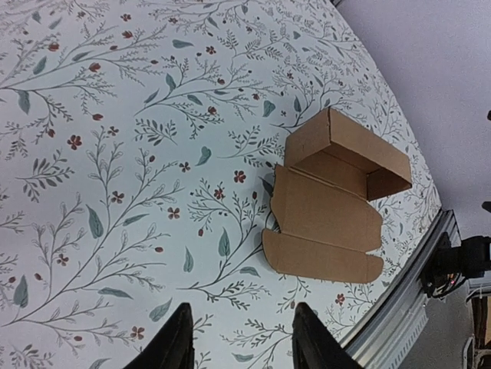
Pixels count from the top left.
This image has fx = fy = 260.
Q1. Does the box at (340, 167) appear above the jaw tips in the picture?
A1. Yes.

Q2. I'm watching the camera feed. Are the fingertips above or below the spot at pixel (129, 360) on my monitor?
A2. In the image, the fingertips are above the spot at pixel (129, 360).

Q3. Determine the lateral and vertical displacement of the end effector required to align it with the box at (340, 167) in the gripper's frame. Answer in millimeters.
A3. It's 153 millimeters to the right and 60 millimeters down.

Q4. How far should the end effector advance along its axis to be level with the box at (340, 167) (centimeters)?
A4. 31 centimeters.

